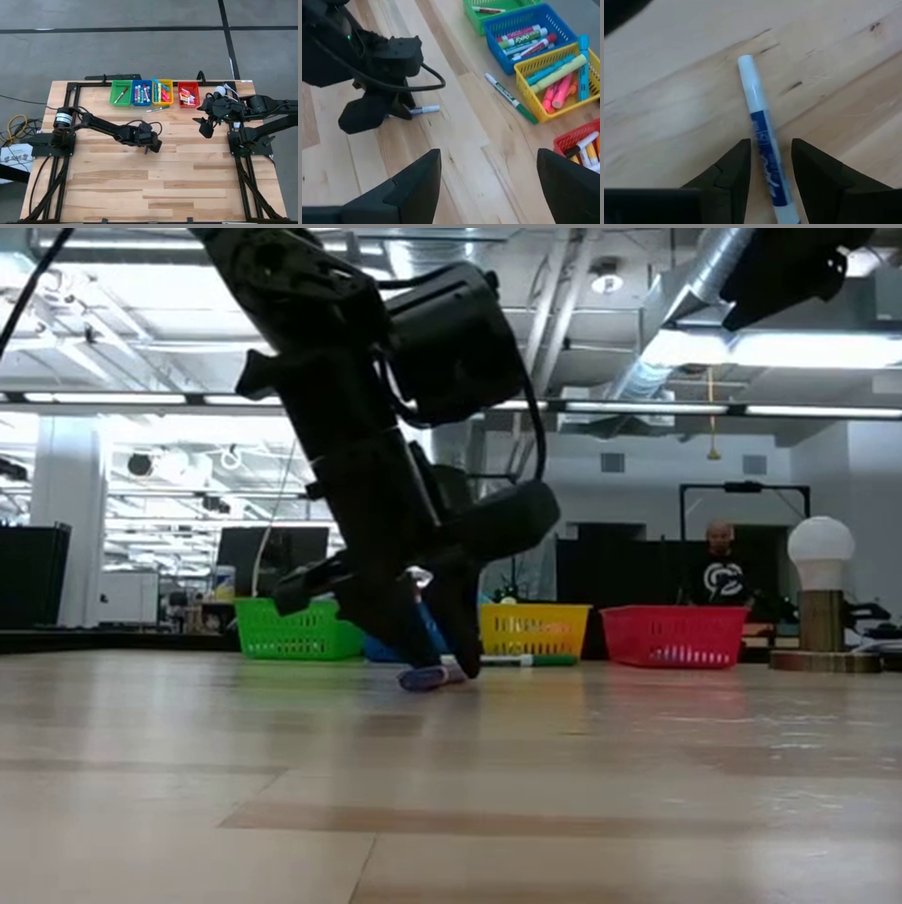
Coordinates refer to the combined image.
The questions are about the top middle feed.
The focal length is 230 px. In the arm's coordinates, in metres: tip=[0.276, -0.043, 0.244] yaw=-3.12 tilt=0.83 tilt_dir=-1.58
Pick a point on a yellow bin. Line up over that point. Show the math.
Yellow bin: pixel (567, 77)
Going straight down, the gripper lands at: (467, 209)
Offset right in the image ≈ 0.182 m
Offset up in the image ≈ 0.224 m
Image right, in the arm's axes = (cos(yaw), sin(yaw)) = (cos(-3.12), sin(-3.12)) = (-1.000, -0.022)
Image up, in the arm's axes = (-sin(yaw), cos(yaw)) = (0.022, -1.000)
Move = offset right * image right + offset up * image up = 0.182 * (-1.000, -0.022) + 0.224 * (0.022, -1.000) = (-0.177, -0.228) m
New position = tip + move = (0.276, -0.043) + (-0.177, -0.228) = (0.099, -0.271) m
Length of the move = sqrt((-0.177)^2 + (-0.228)^2) = 0.289 m
Already lined up (within 0.02 m)? 0.289 >= 0.02, so no
